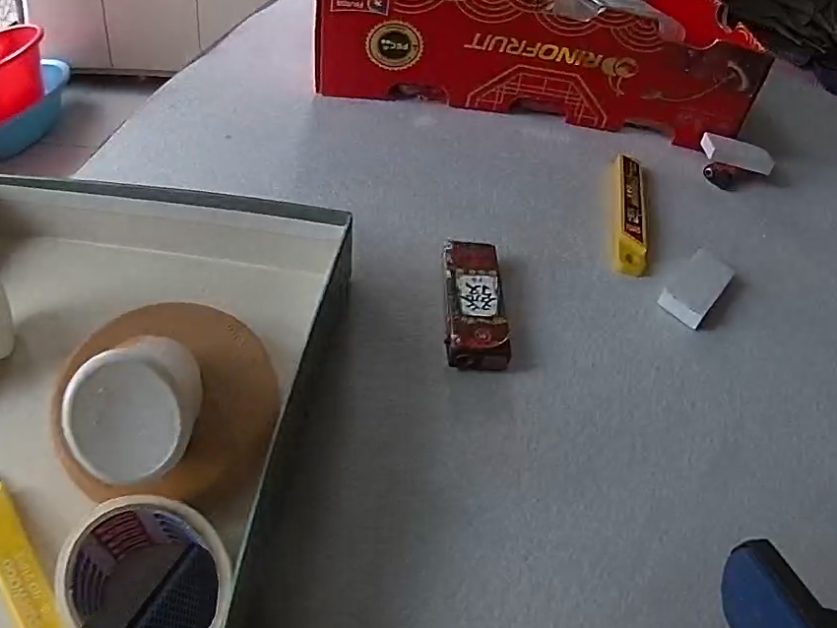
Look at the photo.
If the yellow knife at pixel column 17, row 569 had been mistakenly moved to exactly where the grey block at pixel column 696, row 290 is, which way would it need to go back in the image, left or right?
left
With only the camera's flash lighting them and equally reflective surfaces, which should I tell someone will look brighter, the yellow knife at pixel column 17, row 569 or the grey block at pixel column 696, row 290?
the yellow knife
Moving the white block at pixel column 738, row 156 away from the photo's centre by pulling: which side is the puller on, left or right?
right
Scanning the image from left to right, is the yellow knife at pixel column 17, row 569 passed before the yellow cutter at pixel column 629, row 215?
yes
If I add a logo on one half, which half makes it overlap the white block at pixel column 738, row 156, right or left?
right
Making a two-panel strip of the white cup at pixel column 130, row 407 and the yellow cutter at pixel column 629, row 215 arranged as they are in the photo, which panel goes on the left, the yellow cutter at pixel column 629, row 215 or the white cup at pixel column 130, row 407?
the white cup
